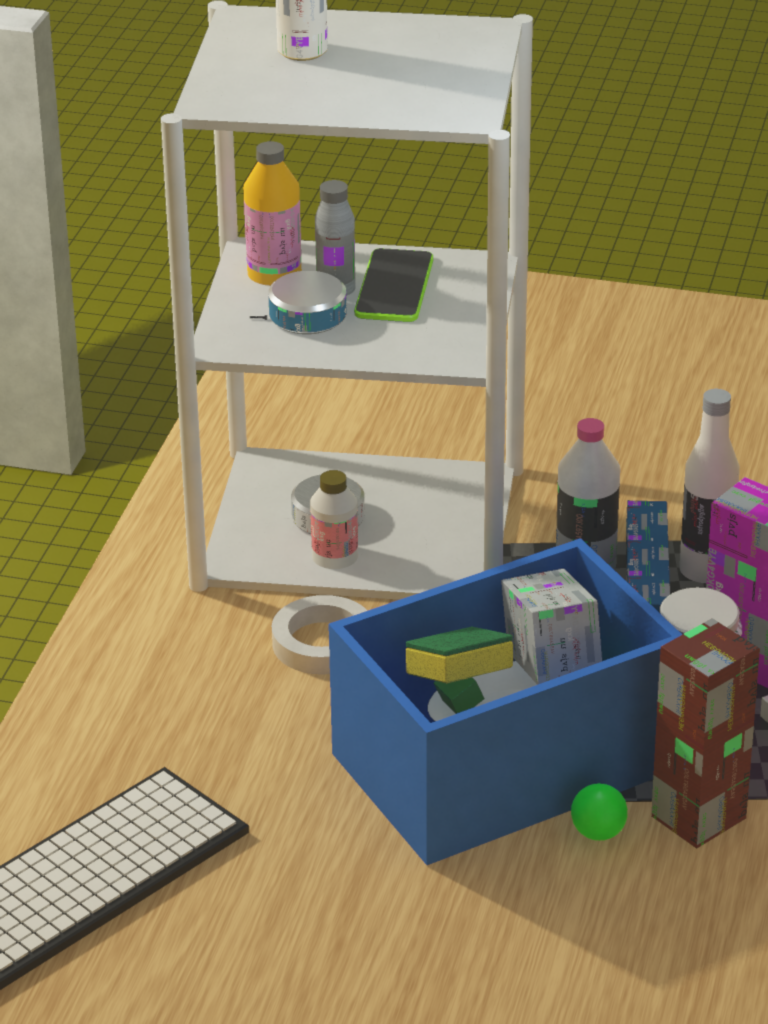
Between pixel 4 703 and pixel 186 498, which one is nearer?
pixel 186 498

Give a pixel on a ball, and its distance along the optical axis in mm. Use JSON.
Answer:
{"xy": [599, 812], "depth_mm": 2872}

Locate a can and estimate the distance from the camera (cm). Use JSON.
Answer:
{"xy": [307, 302], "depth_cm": 312.5}

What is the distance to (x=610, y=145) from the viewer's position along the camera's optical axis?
213.77 inches

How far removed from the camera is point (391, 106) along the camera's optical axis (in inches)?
116.08

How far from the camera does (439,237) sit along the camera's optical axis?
514.9cm

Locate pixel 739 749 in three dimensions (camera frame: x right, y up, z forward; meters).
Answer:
(0.352, -0.235, 2.863)

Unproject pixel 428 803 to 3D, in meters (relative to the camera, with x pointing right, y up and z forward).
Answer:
(0.044, -0.285, 2.833)

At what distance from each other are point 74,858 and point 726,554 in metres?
0.754

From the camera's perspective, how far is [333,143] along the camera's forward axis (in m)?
5.448

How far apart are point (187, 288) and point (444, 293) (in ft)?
1.056

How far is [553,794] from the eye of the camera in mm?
2918

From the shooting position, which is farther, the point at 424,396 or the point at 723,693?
the point at 424,396

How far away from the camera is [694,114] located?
217.72 inches

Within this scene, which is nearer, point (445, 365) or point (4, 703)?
point (445, 365)

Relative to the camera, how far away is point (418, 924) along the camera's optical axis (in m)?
2.810

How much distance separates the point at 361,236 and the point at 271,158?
2.009 m

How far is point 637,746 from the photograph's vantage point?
2.944 meters

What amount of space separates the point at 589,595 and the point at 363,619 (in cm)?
23.0
